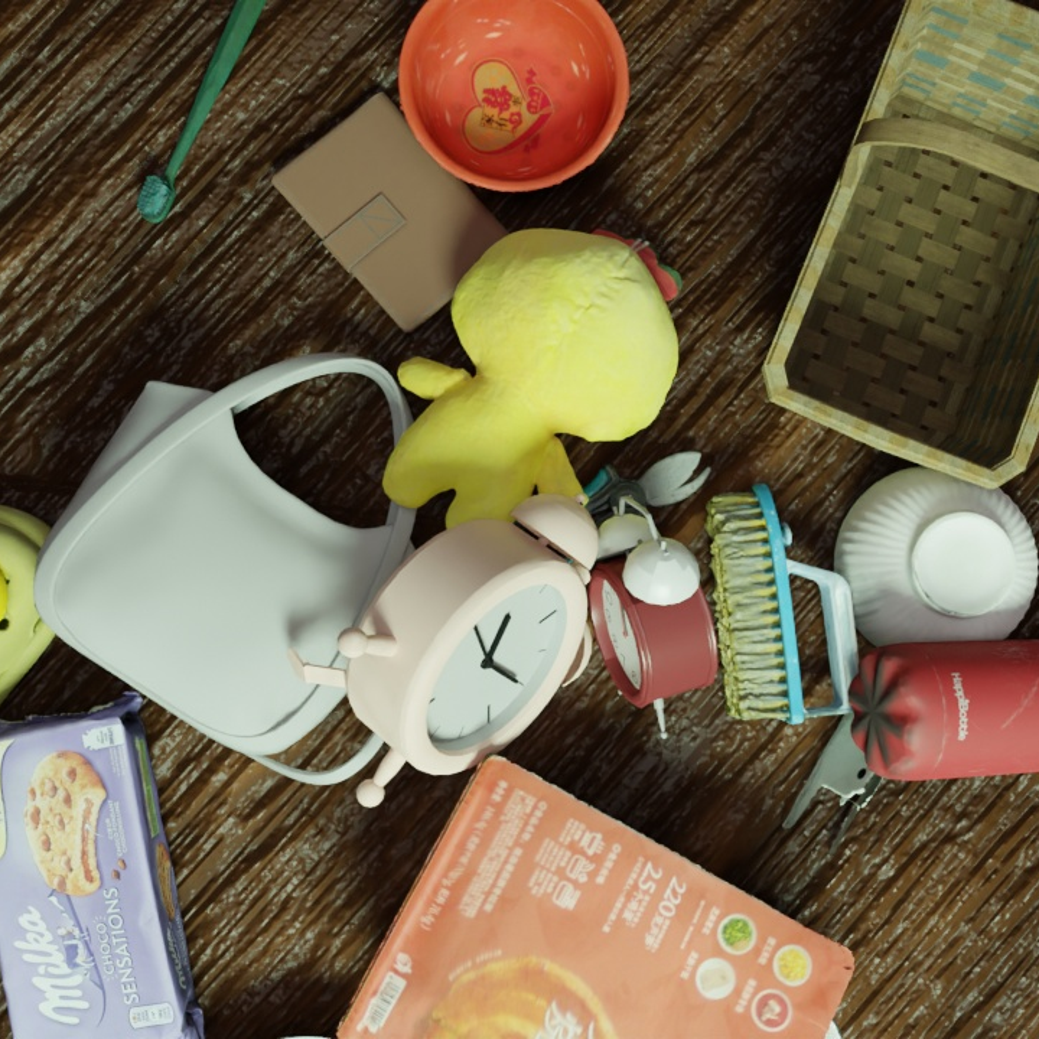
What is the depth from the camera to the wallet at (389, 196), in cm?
77.5
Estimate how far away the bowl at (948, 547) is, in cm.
75.7
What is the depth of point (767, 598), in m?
0.728
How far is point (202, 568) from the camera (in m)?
0.693
